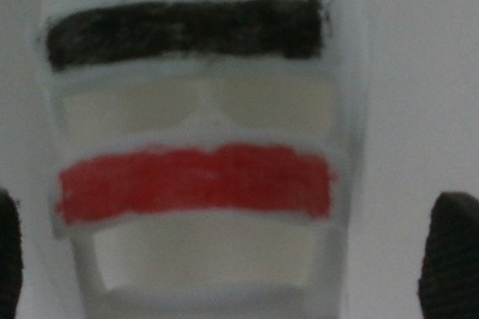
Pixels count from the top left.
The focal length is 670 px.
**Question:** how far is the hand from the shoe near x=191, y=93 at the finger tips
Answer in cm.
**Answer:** 2.6

